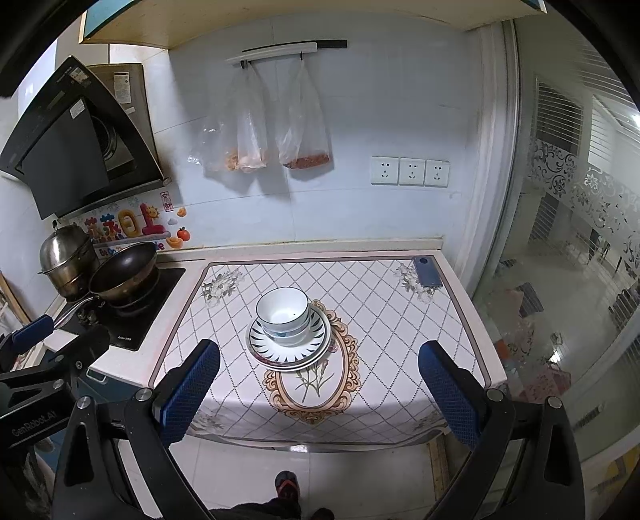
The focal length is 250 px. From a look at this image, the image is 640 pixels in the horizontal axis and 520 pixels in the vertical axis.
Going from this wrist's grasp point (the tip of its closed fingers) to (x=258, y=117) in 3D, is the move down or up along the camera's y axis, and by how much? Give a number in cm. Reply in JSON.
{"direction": "up", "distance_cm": 45.8}

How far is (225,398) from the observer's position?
476mm

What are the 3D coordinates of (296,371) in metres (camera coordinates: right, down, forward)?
(-0.054, 0.227, 0.533)

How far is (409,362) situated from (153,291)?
862 millimetres

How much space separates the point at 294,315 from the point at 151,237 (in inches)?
30.56

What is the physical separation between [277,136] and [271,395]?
67.6cm

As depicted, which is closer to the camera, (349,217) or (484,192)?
(484,192)

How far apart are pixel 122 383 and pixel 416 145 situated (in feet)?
3.798

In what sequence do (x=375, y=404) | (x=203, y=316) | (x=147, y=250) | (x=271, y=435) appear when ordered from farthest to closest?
(x=147, y=250), (x=203, y=316), (x=271, y=435), (x=375, y=404)

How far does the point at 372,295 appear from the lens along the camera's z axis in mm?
717

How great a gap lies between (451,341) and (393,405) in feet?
0.776

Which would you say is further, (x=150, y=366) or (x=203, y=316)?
(x=203, y=316)

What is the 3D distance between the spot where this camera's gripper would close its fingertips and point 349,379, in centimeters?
43.4

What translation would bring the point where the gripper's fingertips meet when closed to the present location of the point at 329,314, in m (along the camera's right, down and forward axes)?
(0.025, 0.079, 0.540)

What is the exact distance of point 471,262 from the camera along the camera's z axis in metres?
0.749

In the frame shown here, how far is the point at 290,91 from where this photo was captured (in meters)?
0.550

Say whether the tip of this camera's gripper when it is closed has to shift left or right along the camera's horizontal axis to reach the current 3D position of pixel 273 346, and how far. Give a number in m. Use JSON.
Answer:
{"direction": "left", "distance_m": 0.110}

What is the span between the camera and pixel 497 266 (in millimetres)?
740

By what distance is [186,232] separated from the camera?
2.855 feet

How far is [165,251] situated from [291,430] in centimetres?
87.3

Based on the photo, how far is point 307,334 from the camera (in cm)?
55.2

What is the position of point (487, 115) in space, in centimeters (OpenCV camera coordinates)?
(47.5, -44.5, 47.2)

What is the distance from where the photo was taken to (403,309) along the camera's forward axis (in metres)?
0.666

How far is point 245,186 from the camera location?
758 mm

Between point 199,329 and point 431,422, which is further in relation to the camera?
point 199,329

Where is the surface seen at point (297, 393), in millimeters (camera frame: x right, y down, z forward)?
(-49, 264, 487)

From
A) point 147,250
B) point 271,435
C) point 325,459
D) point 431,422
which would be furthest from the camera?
point 325,459
